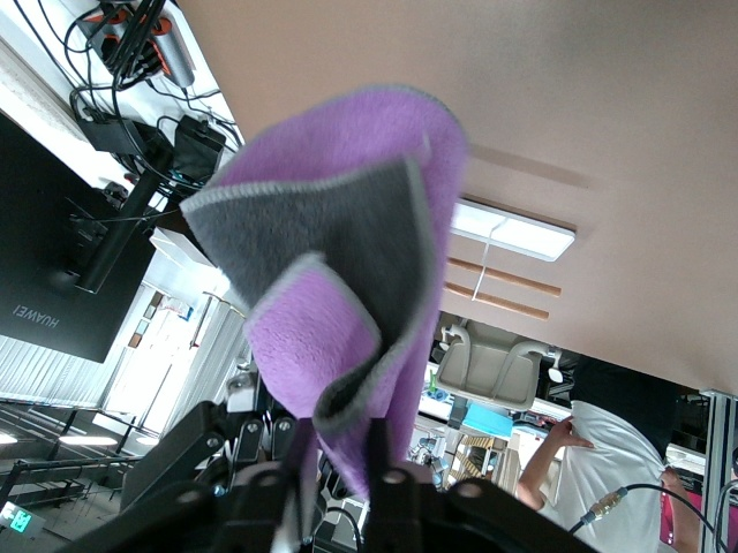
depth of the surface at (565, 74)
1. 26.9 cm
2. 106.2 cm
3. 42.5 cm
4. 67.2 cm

3.

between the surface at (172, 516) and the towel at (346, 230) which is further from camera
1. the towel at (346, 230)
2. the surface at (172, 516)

1.

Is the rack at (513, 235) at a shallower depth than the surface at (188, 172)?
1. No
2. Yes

2.

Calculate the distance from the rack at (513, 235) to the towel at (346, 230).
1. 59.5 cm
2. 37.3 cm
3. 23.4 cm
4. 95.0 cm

1.

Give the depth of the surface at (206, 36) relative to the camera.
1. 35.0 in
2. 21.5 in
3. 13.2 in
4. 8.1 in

2.

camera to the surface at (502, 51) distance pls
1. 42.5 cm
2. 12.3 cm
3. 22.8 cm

1.

